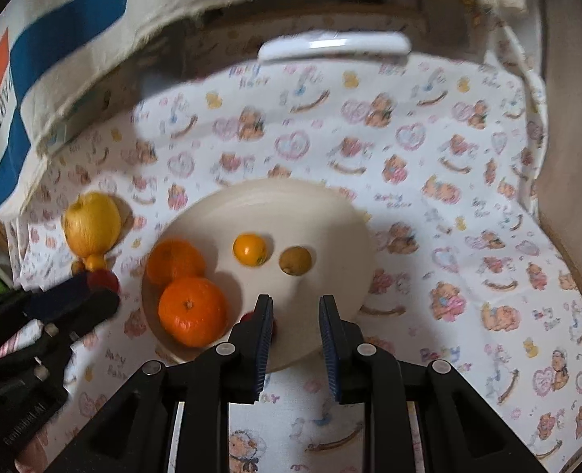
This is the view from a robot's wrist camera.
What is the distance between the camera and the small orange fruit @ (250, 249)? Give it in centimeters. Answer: 19.0
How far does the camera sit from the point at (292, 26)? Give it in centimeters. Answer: 24.3
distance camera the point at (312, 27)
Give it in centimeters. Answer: 24.1
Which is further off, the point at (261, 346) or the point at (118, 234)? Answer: point at (118, 234)
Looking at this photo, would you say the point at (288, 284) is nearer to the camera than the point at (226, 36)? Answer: yes
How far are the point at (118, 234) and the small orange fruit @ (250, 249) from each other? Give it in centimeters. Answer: 21.3
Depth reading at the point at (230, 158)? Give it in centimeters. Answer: 25.8
